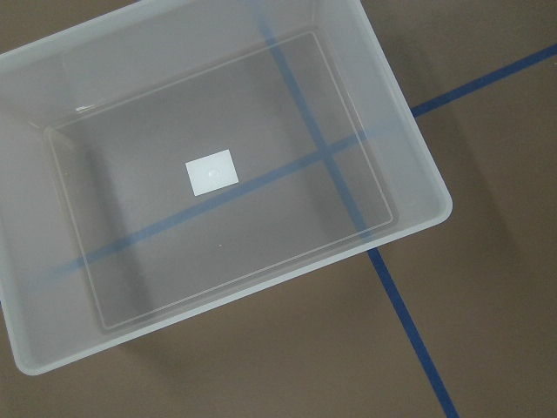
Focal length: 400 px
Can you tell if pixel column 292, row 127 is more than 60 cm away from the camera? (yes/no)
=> no
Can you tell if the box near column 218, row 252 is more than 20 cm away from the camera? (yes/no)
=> yes
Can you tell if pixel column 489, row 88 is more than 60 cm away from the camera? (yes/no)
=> no
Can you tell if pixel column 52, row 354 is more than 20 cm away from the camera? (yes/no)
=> yes
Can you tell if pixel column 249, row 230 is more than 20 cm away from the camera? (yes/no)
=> yes
